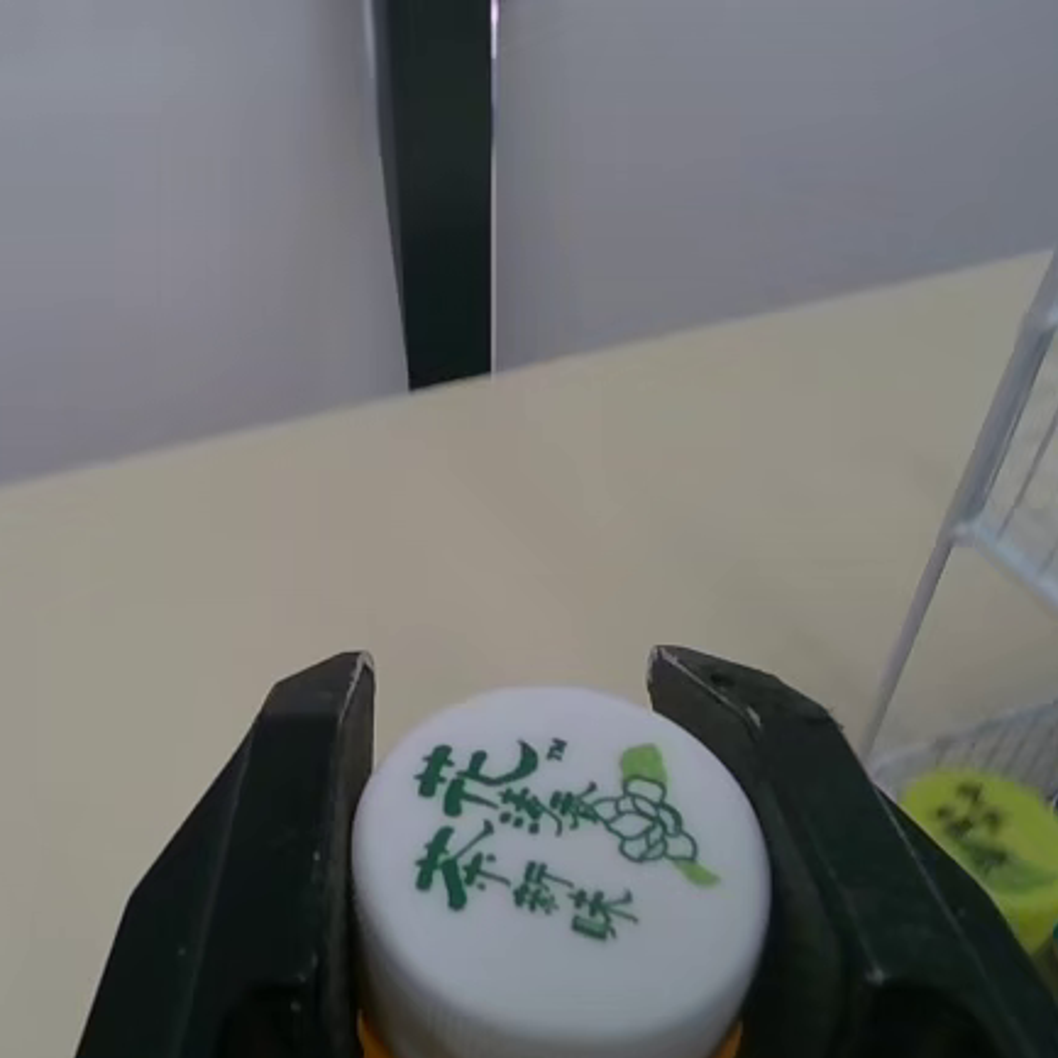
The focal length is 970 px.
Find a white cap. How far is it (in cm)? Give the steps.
Position in the image: (560, 868)
Edge pixels: (362, 941), (766, 906)
Apparent size = √((766 - 362)² + (941 - 906)²) = 406 px
Real size ≈ 2.8 cm
Depth = focal length · real size / apparent size = 970 · 2.8 / 406 = 6.7 cm
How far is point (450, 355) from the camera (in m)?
0.735
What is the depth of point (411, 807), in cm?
7.1
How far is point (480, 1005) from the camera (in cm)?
6.1
